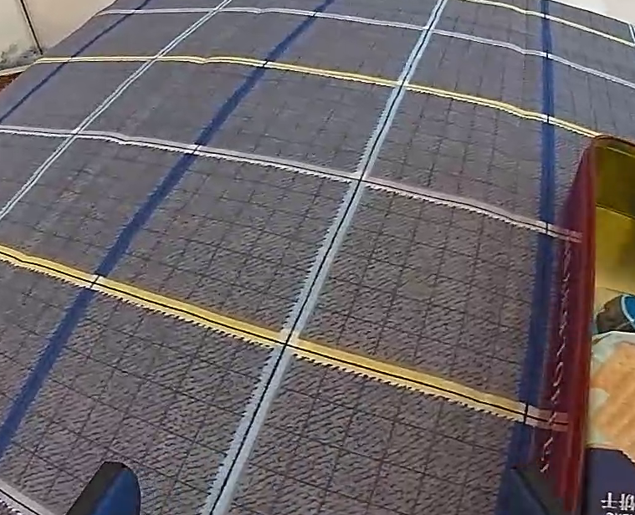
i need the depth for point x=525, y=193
The camera is 10.7 in from point x=525, y=193.
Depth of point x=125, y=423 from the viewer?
That's 7.6 in.
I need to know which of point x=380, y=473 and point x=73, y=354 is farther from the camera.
Point x=73, y=354, by depth.
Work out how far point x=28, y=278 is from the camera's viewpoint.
Around 9.7 in.
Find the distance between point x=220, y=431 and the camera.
Point x=220, y=431 sits about 7.5 in away.
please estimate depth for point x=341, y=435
That's 7.4 in.
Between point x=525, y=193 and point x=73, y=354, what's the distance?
Somewhere around 9.8 in.
